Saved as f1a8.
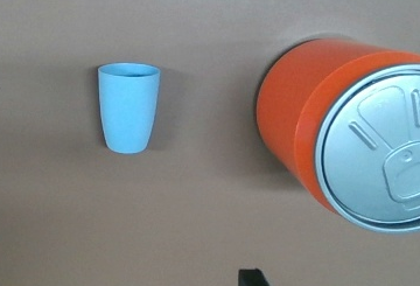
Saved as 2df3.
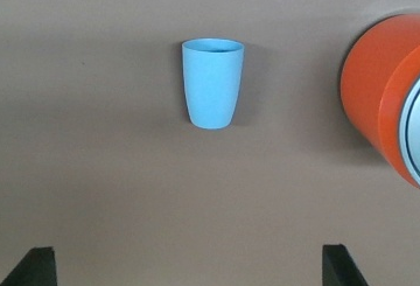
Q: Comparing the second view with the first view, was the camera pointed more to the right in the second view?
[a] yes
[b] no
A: b
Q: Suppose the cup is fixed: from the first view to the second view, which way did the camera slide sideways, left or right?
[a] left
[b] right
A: a
